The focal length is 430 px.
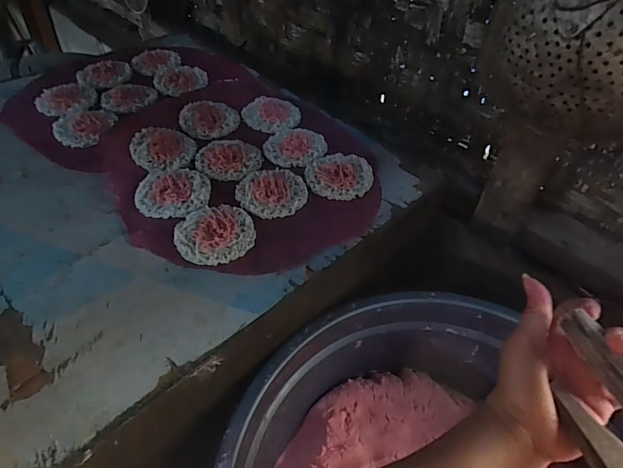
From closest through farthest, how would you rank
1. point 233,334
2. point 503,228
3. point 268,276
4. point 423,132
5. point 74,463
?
point 74,463 → point 233,334 → point 268,276 → point 503,228 → point 423,132

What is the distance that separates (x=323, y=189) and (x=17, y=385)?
13.23 inches

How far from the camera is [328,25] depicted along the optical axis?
30.87 inches

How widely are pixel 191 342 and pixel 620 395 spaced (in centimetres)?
31.0

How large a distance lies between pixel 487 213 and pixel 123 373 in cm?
47.9

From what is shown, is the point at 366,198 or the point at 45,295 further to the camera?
the point at 366,198

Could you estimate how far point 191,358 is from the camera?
35.4cm

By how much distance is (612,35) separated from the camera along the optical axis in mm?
338

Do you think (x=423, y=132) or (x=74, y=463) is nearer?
(x=74, y=463)

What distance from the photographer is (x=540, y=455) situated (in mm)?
297

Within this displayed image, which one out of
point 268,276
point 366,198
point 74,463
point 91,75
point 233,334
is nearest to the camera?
point 74,463

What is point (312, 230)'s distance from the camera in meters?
0.460

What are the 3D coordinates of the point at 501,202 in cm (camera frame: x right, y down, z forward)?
(25.0, -4.1, 56.5)

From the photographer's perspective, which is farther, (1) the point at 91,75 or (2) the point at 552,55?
(1) the point at 91,75

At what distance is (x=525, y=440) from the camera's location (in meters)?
0.297

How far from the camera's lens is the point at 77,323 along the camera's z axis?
0.374 m

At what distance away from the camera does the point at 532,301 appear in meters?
0.327

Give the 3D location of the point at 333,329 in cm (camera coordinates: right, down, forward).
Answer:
(2.4, 10.4, 47.1)

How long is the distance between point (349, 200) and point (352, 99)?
0.404 meters

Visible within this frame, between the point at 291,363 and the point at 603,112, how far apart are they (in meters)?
0.371

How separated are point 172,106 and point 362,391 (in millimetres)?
443

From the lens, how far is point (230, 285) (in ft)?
1.339

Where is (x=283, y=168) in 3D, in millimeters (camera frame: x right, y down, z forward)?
(-34, -79, 522)
